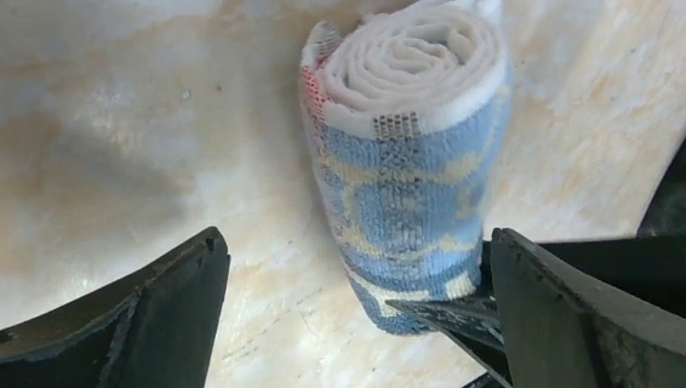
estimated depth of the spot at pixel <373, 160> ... 13.2 cm
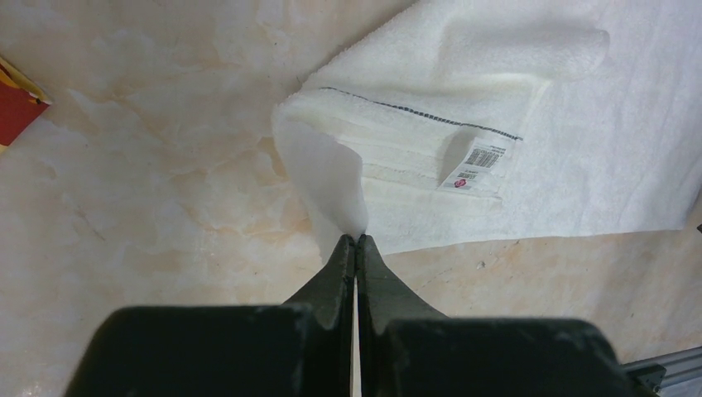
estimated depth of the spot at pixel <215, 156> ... 20.2 cm
